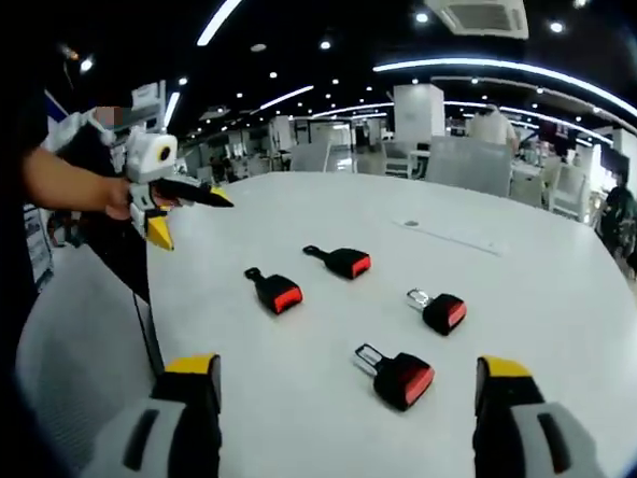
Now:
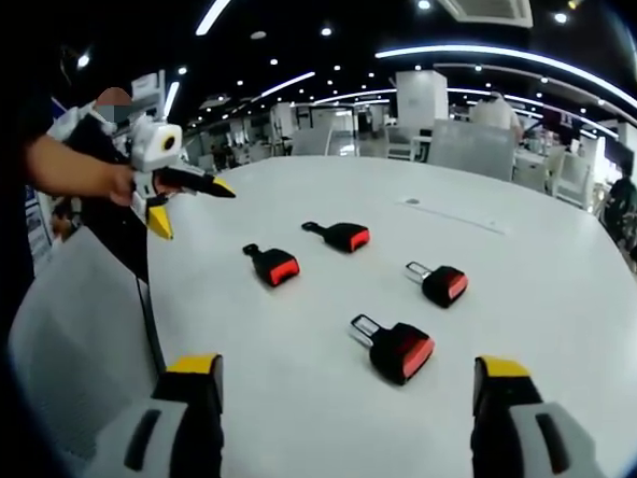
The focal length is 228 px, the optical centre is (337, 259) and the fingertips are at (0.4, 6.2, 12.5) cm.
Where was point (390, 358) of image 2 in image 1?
[392, 386]
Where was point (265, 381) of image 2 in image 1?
[270, 407]
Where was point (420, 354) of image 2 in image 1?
[421, 383]
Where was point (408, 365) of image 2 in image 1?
[410, 393]
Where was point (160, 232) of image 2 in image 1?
[161, 242]
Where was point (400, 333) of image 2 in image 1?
[403, 363]
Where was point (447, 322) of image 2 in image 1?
[447, 349]
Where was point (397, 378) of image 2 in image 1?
[399, 404]
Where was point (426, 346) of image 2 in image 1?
[427, 375]
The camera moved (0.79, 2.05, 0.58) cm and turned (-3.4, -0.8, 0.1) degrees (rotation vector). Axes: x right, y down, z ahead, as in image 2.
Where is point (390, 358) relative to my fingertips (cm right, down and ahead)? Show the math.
Same point in image 1: (392, 386)
Lens distortion: too large to triangulate
Depth by eye ≈ 17.7 cm
Right of the camera ≈ 4.5 cm
Down from the camera ≈ 8.3 cm
Offset = (right, down, depth) - fingertips = (4.5, 8.3, 17.7) - (0.4, 6.2, 12.5) = (4.1, 2.1, 5.2) cm
Between the fingers? no
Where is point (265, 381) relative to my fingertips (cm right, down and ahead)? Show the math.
Same point in image 1: (270, 407)
Lens distortion: too large to triangulate
Depth by eye ≈ 19.1 cm
Right of the camera ≈ -7.0 cm
Down from the camera ≈ 11.8 cm
Offset = (right, down, depth) - fingertips = (-7.0, 11.8, 19.1) - (0.4, 6.2, 12.5) = (-7.4, 5.6, 6.6) cm
Between the fingers? no
